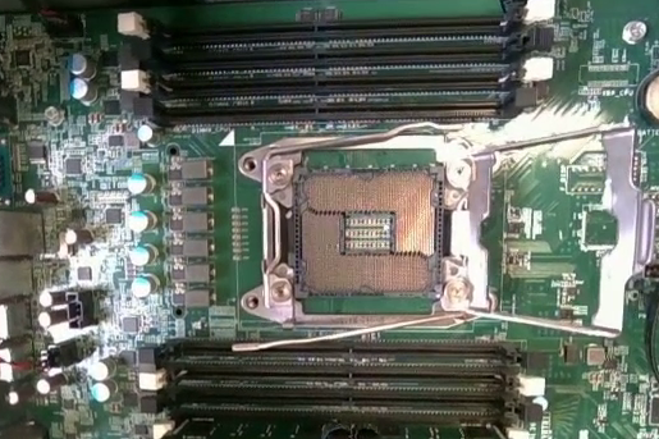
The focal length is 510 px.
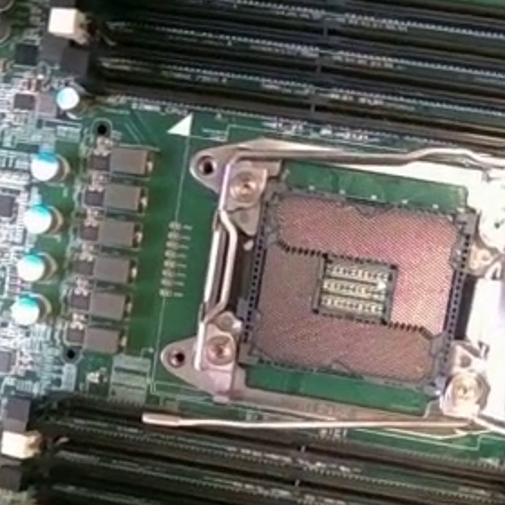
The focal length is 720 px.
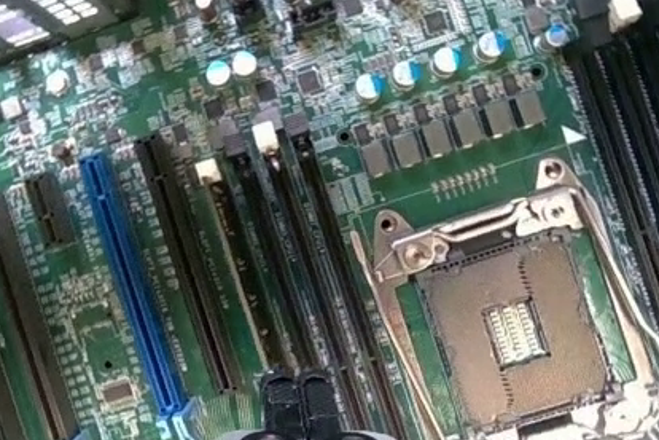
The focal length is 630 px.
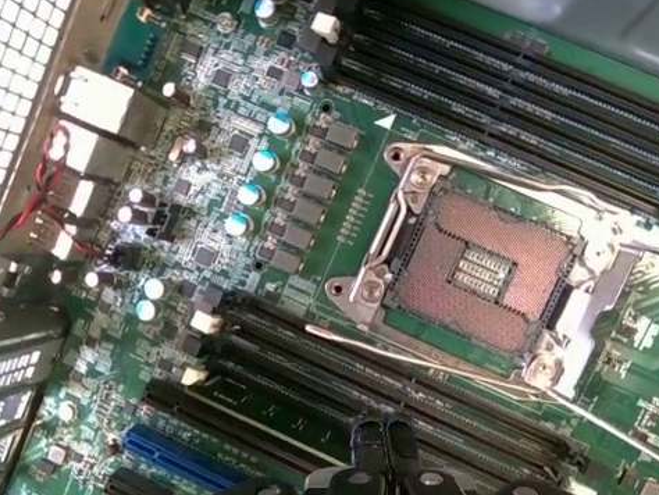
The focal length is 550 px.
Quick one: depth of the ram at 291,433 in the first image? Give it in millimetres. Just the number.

199

